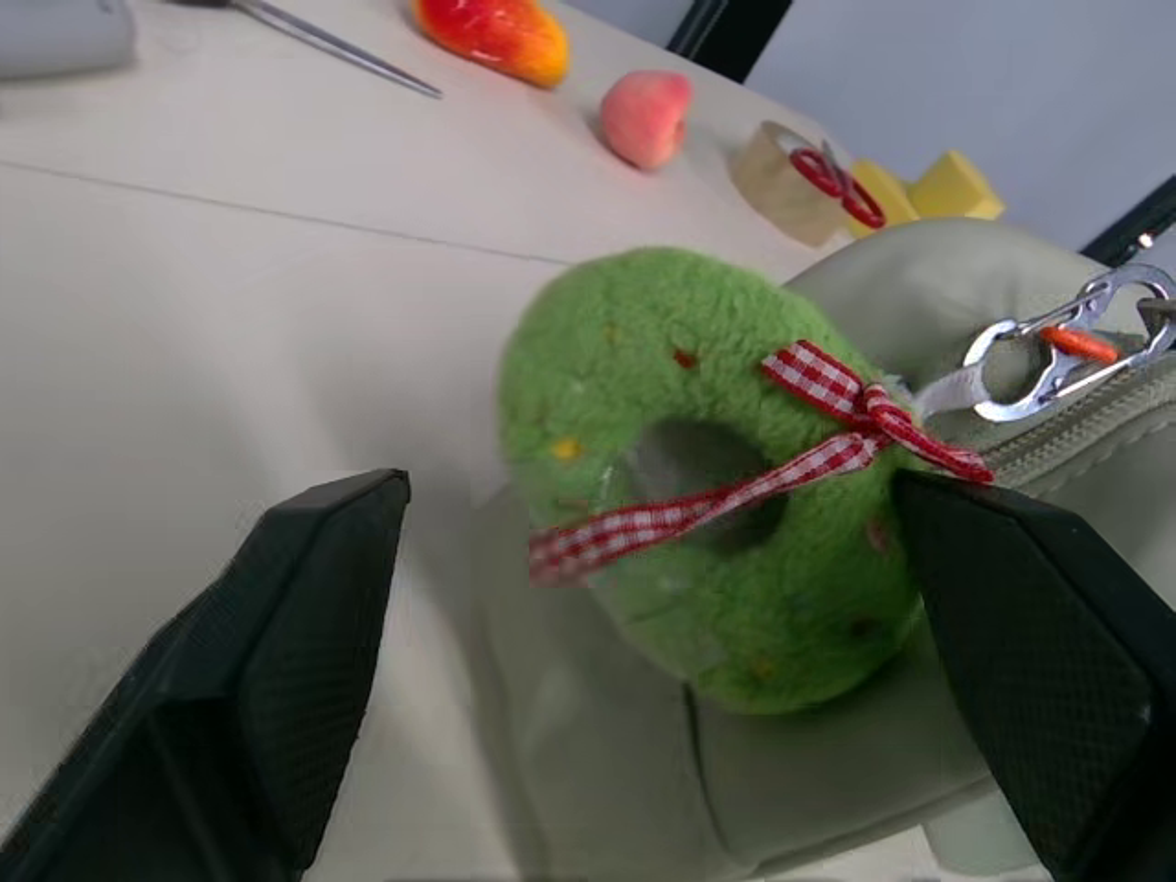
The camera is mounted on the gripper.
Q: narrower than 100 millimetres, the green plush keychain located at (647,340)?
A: yes
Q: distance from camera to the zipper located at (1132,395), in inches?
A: around 4.2 inches
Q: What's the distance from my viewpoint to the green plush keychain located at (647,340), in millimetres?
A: around 103 millimetres
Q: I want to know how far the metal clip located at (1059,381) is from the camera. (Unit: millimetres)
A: around 113 millimetres
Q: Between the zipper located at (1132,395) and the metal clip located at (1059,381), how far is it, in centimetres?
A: around 1.0 centimetres
